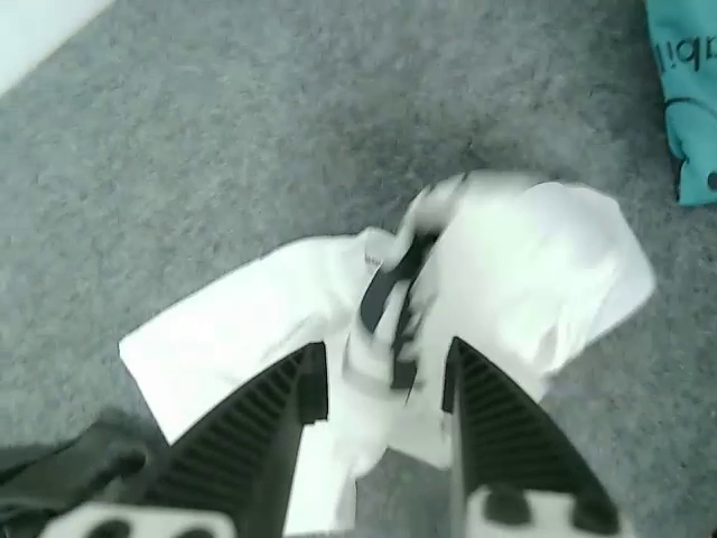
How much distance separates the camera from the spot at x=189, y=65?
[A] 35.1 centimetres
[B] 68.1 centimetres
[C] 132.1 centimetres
A

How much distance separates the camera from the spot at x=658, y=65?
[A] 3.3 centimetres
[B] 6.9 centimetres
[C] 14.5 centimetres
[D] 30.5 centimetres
D

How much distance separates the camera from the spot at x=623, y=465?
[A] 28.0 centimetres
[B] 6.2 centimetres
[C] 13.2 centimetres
A

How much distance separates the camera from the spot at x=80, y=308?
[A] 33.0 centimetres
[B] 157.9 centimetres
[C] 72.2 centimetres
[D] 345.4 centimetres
A

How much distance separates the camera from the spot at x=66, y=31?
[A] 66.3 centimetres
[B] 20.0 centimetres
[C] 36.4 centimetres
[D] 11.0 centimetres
C

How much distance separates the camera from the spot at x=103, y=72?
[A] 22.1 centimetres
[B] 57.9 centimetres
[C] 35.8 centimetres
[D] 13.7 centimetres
C

